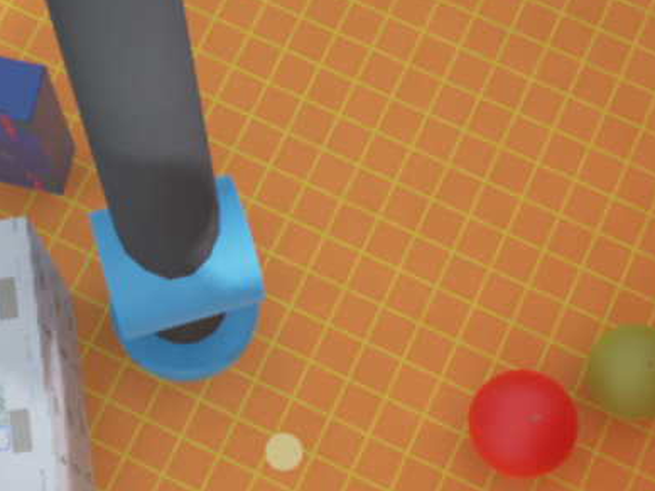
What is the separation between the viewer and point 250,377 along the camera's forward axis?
928 millimetres

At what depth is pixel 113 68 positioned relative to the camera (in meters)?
0.578

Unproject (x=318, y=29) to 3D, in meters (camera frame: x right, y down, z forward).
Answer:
(-0.007, -0.156, 0.988)

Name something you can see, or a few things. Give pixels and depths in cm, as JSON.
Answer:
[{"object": "box", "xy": [7, 392], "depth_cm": 69.8}, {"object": "coin", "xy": [284, 451], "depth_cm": 91.7}]

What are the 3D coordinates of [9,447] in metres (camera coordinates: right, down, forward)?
(-0.162, 0.104, 0.691)

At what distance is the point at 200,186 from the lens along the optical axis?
681 mm

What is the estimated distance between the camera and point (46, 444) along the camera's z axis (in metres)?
0.693

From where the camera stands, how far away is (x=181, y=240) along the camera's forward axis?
70.4 centimetres

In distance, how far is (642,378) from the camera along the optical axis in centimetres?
88.9

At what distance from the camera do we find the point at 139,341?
0.893 meters

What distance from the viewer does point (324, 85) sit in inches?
38.55
